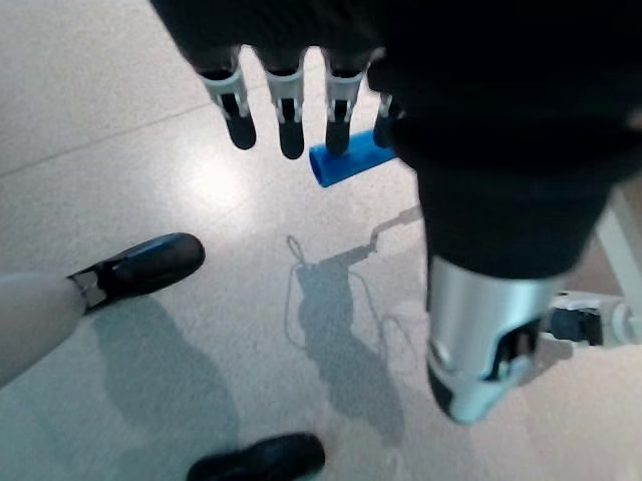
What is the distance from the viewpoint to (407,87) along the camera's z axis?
0.070m

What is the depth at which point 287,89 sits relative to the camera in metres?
0.143

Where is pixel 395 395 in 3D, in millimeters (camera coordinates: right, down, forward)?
(113, 228, 524)

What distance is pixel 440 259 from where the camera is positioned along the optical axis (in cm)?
10.7

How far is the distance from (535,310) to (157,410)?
1.651ft

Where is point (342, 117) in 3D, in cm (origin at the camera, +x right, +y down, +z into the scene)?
(0.8, -8.0, 18.1)

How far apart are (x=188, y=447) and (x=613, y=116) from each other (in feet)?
1.824

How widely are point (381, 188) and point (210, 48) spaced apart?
47.8cm

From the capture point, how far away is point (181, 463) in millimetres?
451

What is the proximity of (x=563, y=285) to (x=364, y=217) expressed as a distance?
0.387 meters

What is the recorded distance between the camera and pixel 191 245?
1.487 ft

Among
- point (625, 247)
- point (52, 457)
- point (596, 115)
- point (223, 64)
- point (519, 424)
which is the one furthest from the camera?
point (519, 424)

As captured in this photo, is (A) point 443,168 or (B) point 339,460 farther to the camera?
(B) point 339,460

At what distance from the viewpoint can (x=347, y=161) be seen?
0.706 feet

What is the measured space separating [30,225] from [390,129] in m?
0.539

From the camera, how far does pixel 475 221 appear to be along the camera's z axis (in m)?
0.089

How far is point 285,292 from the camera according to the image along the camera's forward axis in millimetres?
493

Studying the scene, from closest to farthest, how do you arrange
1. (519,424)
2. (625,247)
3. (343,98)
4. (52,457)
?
(343,98) → (625,247) → (52,457) → (519,424)

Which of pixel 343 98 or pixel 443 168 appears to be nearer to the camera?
pixel 443 168

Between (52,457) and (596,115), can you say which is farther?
(52,457)

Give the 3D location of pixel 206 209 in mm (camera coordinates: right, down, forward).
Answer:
(-183, -73, 475)

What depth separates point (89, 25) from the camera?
450mm

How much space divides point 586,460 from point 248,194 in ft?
2.563
